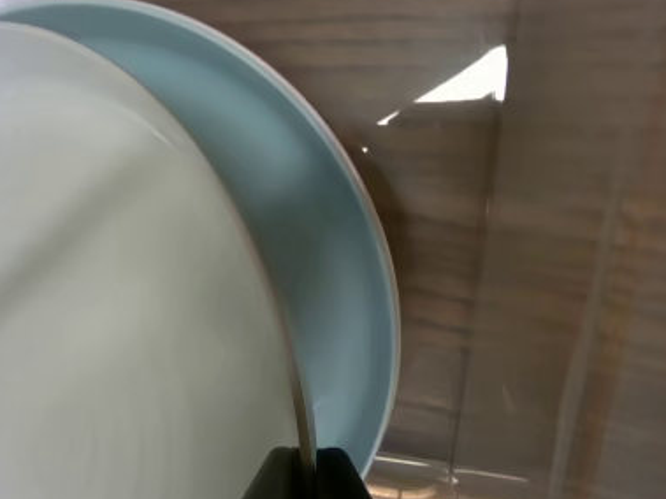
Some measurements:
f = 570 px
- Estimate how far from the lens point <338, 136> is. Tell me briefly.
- The camera is 7.1 inches from point <338, 136>.
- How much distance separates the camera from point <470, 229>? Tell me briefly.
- Roughly 7.0 inches from the viewpoint.
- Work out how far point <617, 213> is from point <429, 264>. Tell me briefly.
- ~2.2 inches
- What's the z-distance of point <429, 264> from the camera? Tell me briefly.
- 7.1 inches, roughly.
